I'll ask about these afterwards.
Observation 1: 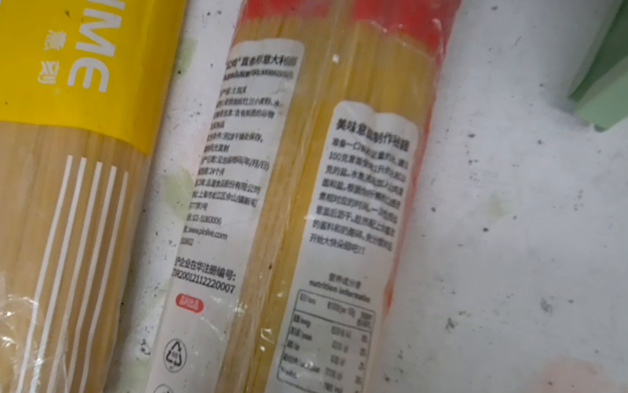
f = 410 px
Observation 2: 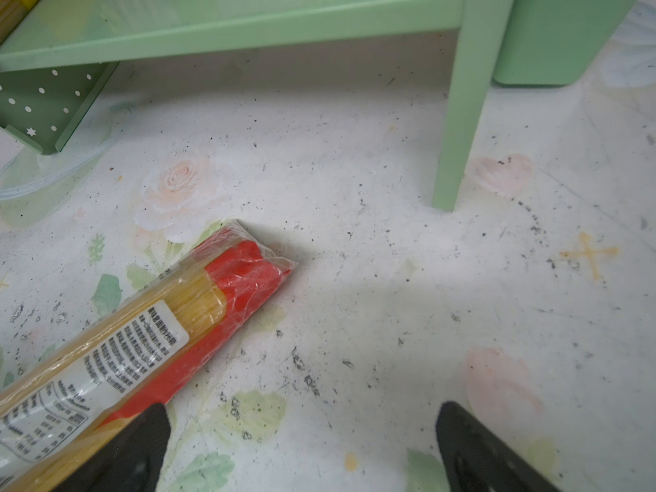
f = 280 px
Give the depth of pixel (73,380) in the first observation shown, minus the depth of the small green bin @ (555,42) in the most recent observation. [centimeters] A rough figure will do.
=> -6 cm
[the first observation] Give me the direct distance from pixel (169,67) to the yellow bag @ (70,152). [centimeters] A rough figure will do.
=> about 6 cm
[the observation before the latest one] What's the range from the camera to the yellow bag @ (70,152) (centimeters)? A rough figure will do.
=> about 15 cm
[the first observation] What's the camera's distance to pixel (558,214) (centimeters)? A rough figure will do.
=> about 18 cm
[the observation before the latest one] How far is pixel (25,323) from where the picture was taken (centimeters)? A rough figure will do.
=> about 13 cm
